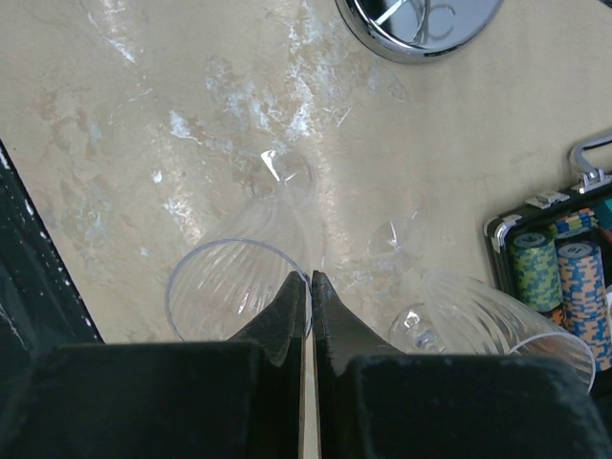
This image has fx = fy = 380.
- How much distance separates the camera from the surface at column 399, row 298? A rough figure will do. Answer in a sentence.
- I'd estimate 39 centimetres.
- how far apart the surface at column 577, row 91 and the surface at column 8, row 176
A rough figure will do. Tell me briefly.
- About 51 centimetres.
- Could you estimate how far the surface at column 142, row 163 is from the camera? A rough figure will do. Answer in a sentence.
- I'd estimate 32 centimetres.
- Estimate the distance from the camera to the surface at column 182, row 320. A rough figure will do. Answer in a sentence.
- The depth is 37 centimetres.
